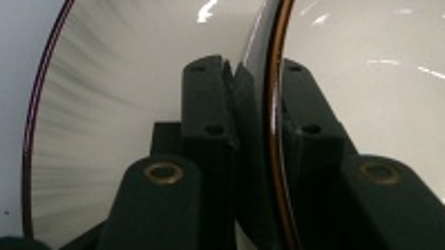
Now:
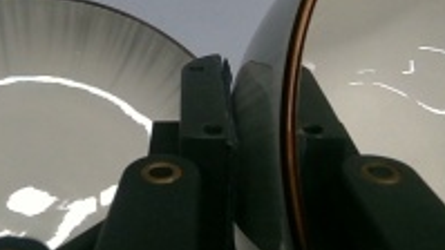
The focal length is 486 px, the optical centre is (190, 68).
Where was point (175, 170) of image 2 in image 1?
on the gripper
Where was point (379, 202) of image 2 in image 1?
on the gripper
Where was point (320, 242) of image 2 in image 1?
on the gripper
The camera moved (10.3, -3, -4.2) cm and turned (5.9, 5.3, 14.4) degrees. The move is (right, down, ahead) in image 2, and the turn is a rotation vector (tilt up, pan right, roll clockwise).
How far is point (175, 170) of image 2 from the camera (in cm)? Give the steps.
In image 1: it moves with the camera, so can't triangulate
Estimated depth ≈ 6.3 cm
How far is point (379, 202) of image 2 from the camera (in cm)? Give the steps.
In image 1: it moves with the camera, so can't triangulate
Estimated depth ≈ 5.8 cm
